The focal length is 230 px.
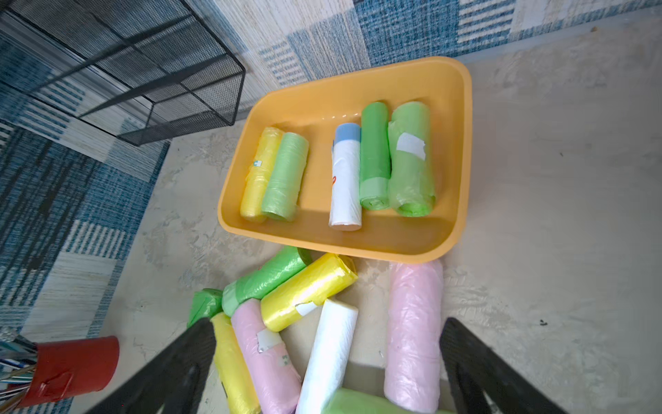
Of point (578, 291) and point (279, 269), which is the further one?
point (279, 269)

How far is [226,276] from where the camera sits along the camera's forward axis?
1.395ft

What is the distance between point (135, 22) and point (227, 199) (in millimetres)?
364

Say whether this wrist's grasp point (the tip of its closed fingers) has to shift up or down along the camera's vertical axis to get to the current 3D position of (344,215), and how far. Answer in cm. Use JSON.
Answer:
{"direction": "up", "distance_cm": 3.9}

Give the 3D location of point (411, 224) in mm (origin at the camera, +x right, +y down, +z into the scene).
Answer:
(114, 23, 313)

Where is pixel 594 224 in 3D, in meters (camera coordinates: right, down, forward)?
(0.279, 0.018, 0.241)

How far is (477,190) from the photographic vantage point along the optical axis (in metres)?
0.292

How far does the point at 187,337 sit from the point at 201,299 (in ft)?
1.105

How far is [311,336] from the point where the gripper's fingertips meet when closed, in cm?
26.1

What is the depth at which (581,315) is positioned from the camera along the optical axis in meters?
0.225

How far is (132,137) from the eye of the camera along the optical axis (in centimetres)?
51.9

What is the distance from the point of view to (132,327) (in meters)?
0.487

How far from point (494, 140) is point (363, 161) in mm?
170

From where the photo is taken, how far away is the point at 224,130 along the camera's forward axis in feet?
1.920

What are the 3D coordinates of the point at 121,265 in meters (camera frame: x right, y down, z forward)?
(-0.558, 0.151, 0.630)

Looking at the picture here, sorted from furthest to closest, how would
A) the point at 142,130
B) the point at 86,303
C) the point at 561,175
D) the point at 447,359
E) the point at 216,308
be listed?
the point at 86,303 > the point at 142,130 > the point at 216,308 > the point at 561,175 > the point at 447,359

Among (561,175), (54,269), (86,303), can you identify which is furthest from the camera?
(86,303)

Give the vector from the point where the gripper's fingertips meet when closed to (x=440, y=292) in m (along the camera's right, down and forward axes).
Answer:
(0.123, 0.037, 0.156)

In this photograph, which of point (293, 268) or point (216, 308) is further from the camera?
point (216, 308)

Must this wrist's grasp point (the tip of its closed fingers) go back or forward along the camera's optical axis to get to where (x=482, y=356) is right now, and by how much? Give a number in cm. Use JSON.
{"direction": "back", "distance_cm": 2.1}

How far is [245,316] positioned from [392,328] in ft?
0.655

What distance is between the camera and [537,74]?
12.10 inches

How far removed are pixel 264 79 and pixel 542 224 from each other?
0.521 metres

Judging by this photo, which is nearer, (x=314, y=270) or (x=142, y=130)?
(x=314, y=270)

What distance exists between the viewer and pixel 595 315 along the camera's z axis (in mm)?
220

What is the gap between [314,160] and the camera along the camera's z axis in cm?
41.4

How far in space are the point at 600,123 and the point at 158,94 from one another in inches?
31.71
